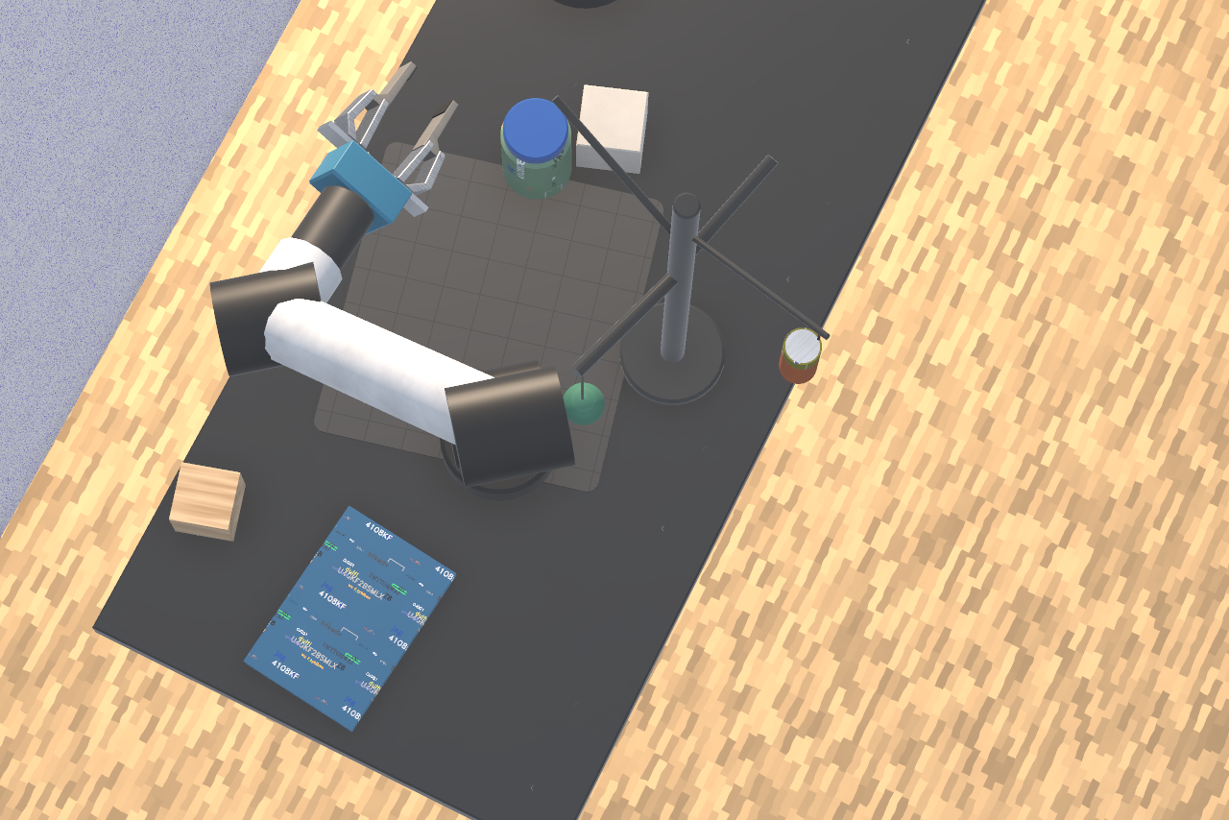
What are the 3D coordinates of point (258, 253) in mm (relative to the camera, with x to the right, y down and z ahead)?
(-456, -201, 4069)

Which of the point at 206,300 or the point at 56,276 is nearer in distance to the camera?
the point at 56,276

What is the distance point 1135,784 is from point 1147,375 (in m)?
0.523

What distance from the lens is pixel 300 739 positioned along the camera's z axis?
3.907 metres

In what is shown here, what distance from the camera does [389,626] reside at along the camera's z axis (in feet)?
10.010

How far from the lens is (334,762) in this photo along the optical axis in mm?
3900

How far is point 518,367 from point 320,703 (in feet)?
1.232

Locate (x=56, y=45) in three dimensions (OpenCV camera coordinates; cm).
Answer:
(-58.4, -38.1, 332.5)

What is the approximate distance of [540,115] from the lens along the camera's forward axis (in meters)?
3.073

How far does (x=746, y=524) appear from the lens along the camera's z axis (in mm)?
3983

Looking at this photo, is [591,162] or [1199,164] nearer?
[591,162]

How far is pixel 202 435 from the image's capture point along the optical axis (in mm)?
3109

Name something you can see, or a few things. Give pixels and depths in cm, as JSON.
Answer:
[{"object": "ball", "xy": [584, 406], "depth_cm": 294.3}, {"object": "block", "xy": [207, 501], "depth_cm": 304.0}]

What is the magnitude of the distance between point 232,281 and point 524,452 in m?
0.369

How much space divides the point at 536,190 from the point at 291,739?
103.7 centimetres

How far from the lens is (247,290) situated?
2855mm

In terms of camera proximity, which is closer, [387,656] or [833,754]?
[387,656]

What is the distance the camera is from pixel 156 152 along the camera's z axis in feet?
12.635
